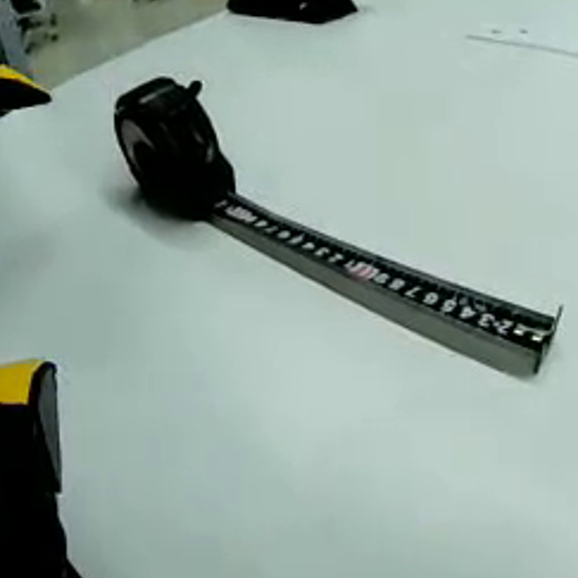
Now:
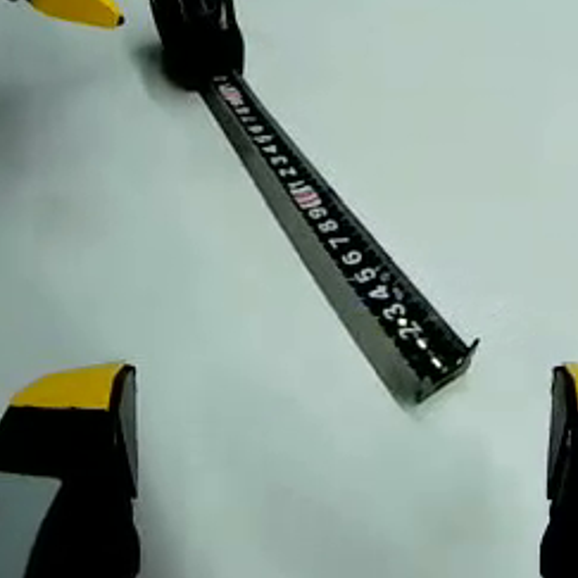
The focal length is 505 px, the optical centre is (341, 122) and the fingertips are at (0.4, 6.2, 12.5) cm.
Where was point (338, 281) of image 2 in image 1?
[429, 320]
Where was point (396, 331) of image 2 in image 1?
[497, 332]
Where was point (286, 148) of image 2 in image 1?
[321, 241]
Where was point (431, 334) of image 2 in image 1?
[522, 321]
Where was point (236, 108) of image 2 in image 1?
[253, 223]
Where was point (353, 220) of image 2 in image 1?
[413, 272]
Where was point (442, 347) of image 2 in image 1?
[536, 325]
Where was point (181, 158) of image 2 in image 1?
[214, 278]
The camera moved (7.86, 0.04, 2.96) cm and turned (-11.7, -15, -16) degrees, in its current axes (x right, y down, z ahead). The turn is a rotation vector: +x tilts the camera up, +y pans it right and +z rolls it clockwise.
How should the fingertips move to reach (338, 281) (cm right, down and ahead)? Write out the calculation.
Same point in image 1: (429, 320)
Lens distortion: large, but it has little effect on this depth
With the camera's turn undone = (429, 320) rotated by (11.7, 15, 16) degrees = (517, 253)
Disparity in x = 517 - 338 = 179 px
Pixels from centre = 517 - 341 = 176 px
Depth = (focal length * move right - pixels from centre * move ahead) / disparity = (505 * 7.86 - 176 * 2.96) / 179 = (3969.3 - 520.96) / 179 = 3448.34 / 179 = 19.3 cm
Right of the camera ~ -0.1 cm
Down from the camera ~ 6.3 cm
From the fingertips = (right, down, depth) - fingertips = (-0.1, 6.3, 19.3) - (0.4, 6.2, 12.5) = (-0.5, 0.1, 6.8) cm
Between the fingers? no
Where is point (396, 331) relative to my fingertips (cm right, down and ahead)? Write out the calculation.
Same point in image 1: (497, 332)
Lens distortion: large, but it has little effect on this depth
With the camera's turn undone = (497, 332) rotated by (11.7, 15, 16) degrees = (583, 289)
Disparity in x = 583 - 396 = 187 px
Pixels from centre = 583 - 341 = 242 px
Depth = (focal length * move right - pixels from centre * move ahead) / disparity = (505 * 7.86 - 242 * 2.96) / 187 = (3969.3 - 716.32) / 187 = 3252.98 / 187 = 17.4 cm
Right of the camera ~ 2.0 cm
Down from the camera ~ 7.7 cm
From the fingertips = (right, down, depth) - fingertips = (2.0, 7.7, 17.4) - (0.4, 6.2, 12.5) = (1.6, 1.5, 4.9) cm
Between the fingers? no
